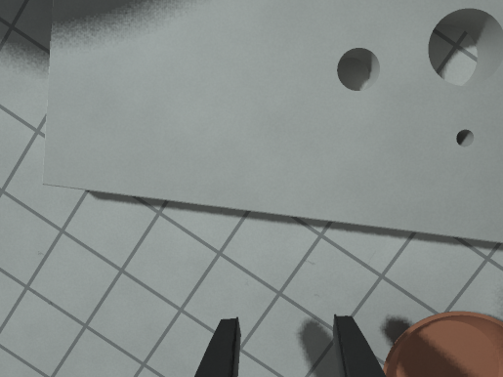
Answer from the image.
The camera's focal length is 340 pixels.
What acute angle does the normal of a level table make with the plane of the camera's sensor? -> 80°
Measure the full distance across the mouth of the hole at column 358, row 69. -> 0.6 inches
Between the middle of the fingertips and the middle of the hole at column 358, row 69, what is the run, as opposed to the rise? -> 3.3 inches
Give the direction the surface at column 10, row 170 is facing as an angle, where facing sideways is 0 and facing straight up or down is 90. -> 90°
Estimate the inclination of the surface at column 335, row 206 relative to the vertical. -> 90°
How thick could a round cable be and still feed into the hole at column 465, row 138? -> 0.2 inches
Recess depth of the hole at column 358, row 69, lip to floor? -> 0.6 inches
